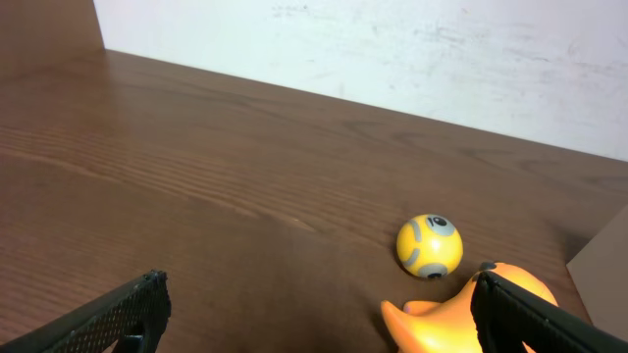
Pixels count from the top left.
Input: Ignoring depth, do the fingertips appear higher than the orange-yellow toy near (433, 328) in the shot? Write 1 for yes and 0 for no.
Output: 1.
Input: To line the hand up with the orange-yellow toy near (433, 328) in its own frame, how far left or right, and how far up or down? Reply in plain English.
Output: Move the gripper 75 mm to the right and 103 mm down.
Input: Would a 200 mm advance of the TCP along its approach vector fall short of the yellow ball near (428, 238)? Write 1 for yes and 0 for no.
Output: 0
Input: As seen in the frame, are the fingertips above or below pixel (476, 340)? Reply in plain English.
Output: In the frame, the fingertips are above pixel (476, 340).
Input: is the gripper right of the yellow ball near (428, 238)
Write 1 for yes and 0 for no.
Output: 0
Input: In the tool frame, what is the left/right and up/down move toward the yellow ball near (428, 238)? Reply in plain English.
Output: To line the gripper up with the yellow ball near (428, 238) in its own frame, it should move 97 mm to the right and 96 mm down.
